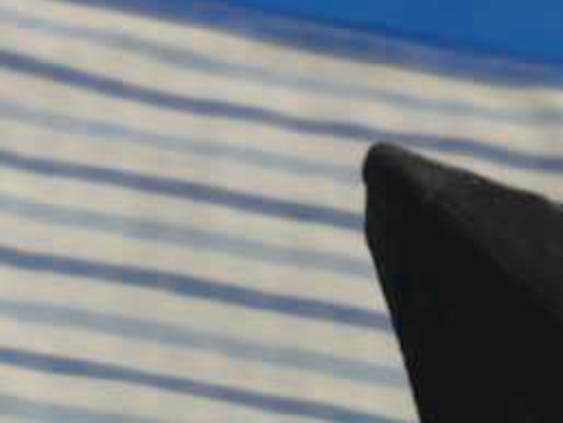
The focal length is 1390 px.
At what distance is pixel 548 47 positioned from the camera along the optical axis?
413 millimetres

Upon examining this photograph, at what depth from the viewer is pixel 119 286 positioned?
0.35m

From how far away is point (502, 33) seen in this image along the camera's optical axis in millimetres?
412

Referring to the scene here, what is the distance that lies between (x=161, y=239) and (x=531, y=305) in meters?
0.25

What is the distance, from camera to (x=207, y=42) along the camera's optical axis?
0.39 metres

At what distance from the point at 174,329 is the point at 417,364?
201mm

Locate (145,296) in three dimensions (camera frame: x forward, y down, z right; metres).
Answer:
(0.347, 0.021, -0.034)

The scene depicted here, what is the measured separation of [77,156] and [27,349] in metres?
0.06

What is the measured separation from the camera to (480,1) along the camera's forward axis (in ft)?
1.36

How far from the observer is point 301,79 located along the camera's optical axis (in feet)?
1.27

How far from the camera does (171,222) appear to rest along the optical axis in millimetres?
357

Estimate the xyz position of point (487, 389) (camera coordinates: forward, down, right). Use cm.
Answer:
(14.0, 1.7, 2.0)

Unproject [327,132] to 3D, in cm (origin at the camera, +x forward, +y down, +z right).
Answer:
(38.0, -2.1, 1.2)

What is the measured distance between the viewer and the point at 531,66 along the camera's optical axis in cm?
40.5

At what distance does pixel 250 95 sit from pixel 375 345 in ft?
0.25

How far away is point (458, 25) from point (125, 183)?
0.11 meters

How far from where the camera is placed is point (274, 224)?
1.192ft

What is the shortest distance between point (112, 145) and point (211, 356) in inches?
2.47
